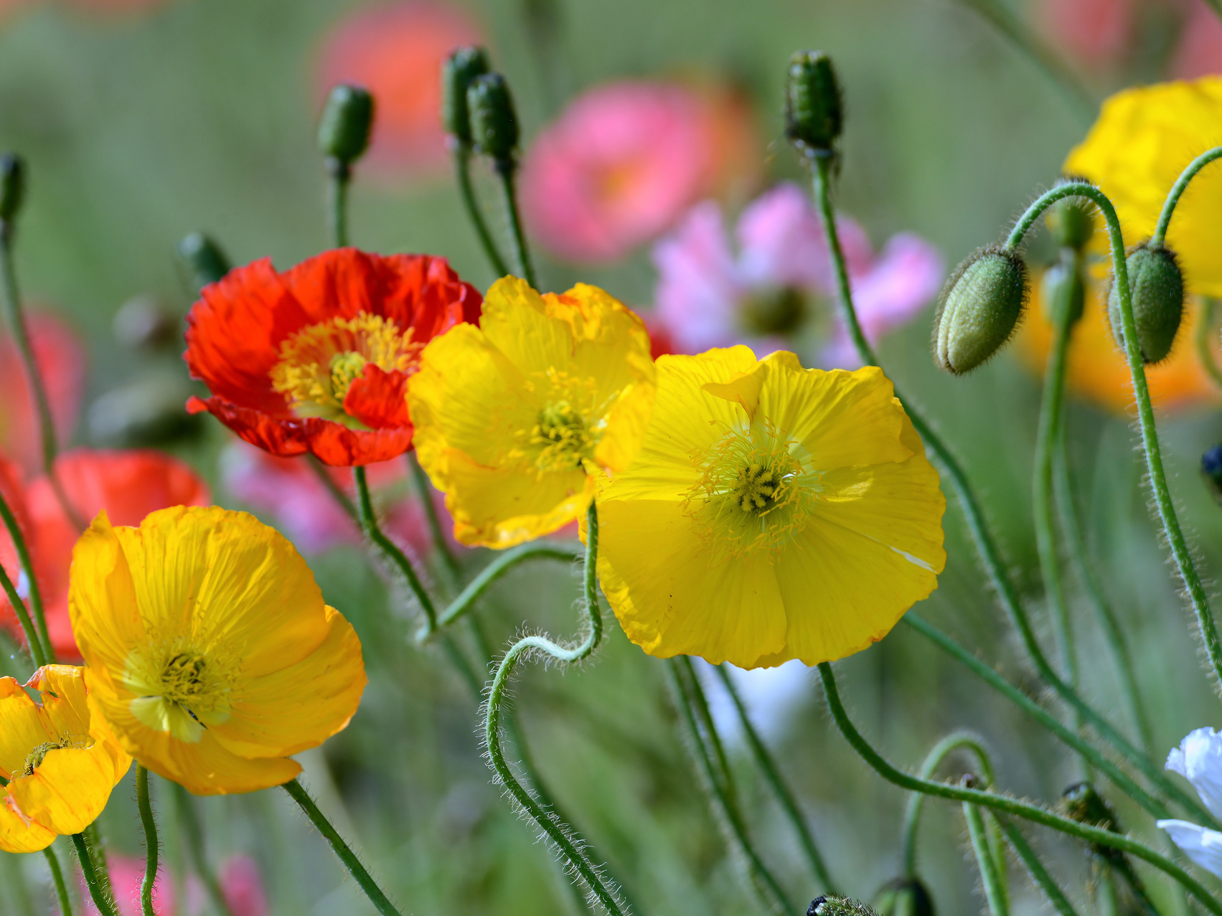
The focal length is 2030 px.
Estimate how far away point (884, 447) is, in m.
0.354
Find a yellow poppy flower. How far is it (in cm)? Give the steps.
Position in the image: (770, 512)
Edges: (599, 565), (931, 468)
Apparent size = √((931 − 599)² + (565 − 468)²) = 346 px
Actual size ≈ 6.1 cm
Distance from the camera = focal length × actual size ÷ apparent size = 2030 × 6.1 ÷ 346 = 35.8 cm
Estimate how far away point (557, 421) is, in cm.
36.4
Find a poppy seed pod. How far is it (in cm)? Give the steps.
Position in the image: (979, 309)
Edges: (948, 371), (1009, 250)
Apparent size = √((1009 − 948)² + (371 − 250)²) = 136 px
Actual size ≈ 2.5 cm
Distance from the camera = focal length × actual size ÷ apparent size = 2030 × 2.5 ÷ 136 = 37.3 cm
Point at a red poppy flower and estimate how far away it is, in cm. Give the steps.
Position in the image: (321, 350)
Edges: (189, 400), (480, 303)
Apparent size = √((480 − 189)² + (400 − 303)²) = 307 px
Actual size ≈ 6.1 cm
Distance from the camera = focal length × actual size ÷ apparent size = 2030 × 6.1 ÷ 307 = 40.3 cm
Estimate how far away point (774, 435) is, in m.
0.364
